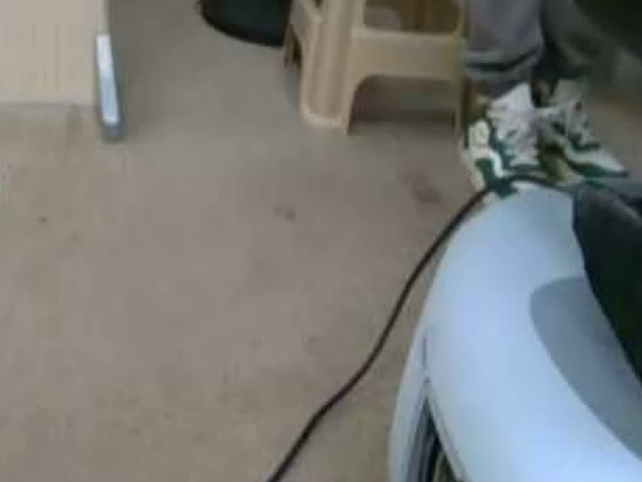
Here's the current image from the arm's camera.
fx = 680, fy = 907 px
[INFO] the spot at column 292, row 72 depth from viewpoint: 1.503 m
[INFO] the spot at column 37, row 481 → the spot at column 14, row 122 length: 0.661 m
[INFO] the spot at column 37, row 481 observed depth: 0.630 m
